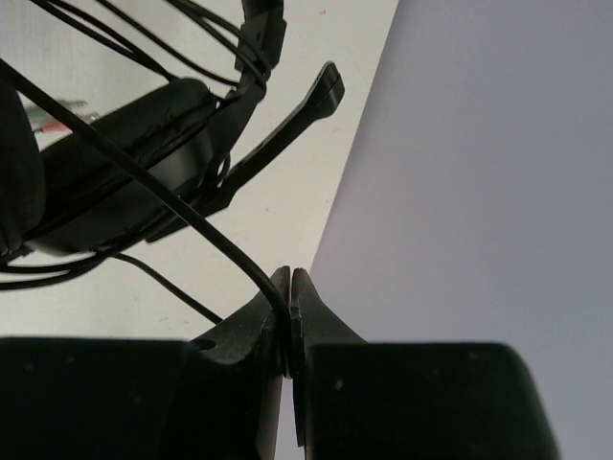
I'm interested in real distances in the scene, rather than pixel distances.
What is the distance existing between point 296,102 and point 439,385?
49.5cm

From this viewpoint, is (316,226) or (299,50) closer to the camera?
(299,50)

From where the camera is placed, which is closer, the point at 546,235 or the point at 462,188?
the point at 546,235

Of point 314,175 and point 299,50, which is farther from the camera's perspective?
point 314,175

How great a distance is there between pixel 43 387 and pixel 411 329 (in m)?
0.666

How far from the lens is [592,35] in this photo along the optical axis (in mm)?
444

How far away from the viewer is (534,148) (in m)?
0.496

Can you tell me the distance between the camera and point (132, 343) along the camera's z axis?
0.034 metres

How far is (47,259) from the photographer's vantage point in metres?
0.329

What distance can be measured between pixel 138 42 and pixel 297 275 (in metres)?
0.280

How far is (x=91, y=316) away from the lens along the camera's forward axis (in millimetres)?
393

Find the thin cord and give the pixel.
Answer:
(143, 183)

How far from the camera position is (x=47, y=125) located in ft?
0.926

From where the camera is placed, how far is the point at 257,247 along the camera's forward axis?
571 millimetres

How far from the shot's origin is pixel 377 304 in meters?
0.679

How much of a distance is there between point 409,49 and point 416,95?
7.1 centimetres

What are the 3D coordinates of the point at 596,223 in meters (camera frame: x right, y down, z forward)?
(0.367, -0.015, 0.470)

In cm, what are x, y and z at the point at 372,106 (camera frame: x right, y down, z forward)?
(10.9, -21.5, 62.6)
